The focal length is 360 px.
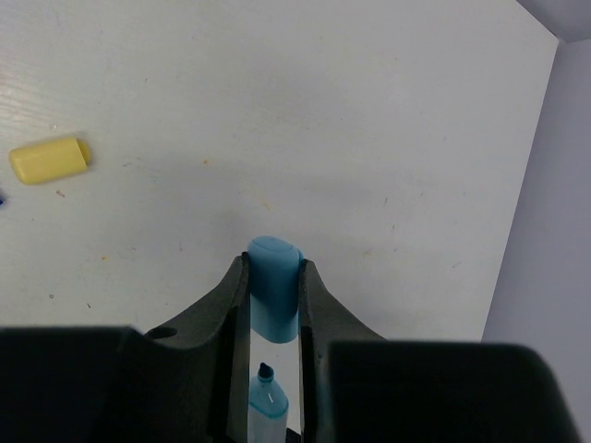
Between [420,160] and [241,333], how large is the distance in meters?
0.405

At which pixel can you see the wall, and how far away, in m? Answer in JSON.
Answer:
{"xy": [554, 184], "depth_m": 0.566}

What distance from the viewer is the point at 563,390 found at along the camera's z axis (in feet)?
1.732

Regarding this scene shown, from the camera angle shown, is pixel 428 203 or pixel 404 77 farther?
pixel 428 203

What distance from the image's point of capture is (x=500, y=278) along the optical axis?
619 millimetres

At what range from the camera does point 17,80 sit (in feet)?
0.751

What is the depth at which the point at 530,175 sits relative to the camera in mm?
595

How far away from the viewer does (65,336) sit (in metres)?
0.034

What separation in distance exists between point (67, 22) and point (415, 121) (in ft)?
1.124

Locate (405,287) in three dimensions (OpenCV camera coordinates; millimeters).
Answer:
(145, 83, 468)

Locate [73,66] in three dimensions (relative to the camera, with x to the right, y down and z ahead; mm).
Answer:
(-150, -107, 242)

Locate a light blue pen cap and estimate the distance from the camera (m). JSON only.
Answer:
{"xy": [273, 299], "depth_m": 0.137}

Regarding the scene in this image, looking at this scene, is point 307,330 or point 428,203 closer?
point 307,330

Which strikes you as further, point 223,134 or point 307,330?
point 223,134

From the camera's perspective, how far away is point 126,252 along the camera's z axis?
28.3 centimetres

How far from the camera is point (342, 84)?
356 mm

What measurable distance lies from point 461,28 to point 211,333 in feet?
1.608

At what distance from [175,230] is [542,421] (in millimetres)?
295

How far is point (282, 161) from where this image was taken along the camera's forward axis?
1.111ft
